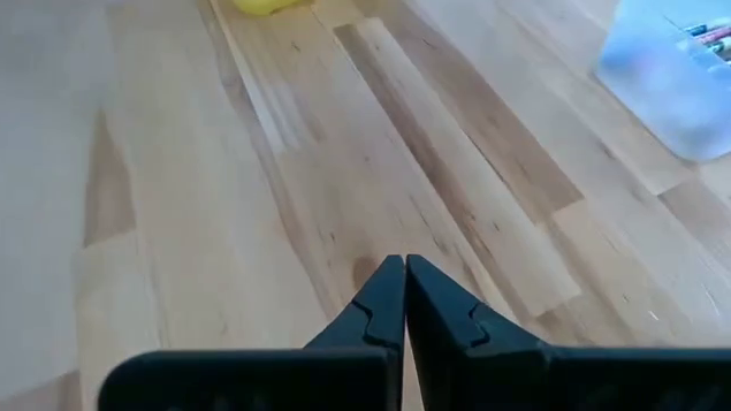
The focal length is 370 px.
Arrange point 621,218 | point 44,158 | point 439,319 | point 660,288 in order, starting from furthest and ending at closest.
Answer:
point 44,158
point 621,218
point 660,288
point 439,319

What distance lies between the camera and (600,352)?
0.113 ft

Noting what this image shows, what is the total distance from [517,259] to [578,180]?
7.8 cm

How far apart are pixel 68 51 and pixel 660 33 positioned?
0.449m

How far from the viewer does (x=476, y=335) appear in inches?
2.37

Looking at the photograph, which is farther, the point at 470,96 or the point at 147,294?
the point at 470,96

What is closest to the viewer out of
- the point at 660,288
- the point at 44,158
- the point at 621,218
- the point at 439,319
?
the point at 439,319

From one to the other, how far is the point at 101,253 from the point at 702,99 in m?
0.381

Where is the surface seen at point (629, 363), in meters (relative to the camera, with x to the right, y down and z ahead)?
(0.025, 0.015, 0.034)

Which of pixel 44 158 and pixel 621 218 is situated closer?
pixel 621 218

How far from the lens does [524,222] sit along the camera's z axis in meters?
0.233

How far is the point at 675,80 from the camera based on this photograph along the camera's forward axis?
0.236 metres

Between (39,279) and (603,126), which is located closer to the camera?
(39,279)

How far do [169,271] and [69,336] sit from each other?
0.189 feet

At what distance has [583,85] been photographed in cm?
29.2

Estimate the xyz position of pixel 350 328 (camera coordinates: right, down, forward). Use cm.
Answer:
(-0.2, 2.1, 6.4)

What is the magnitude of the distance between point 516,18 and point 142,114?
32.6cm

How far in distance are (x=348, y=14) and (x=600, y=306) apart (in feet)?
1.001

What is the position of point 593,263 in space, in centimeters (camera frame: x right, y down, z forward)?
(13.7, 3.5, 21.9)

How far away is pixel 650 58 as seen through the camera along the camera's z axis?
24.7 centimetres

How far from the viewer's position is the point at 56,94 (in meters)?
0.290

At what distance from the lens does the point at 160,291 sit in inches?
8.37

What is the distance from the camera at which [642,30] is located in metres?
0.245
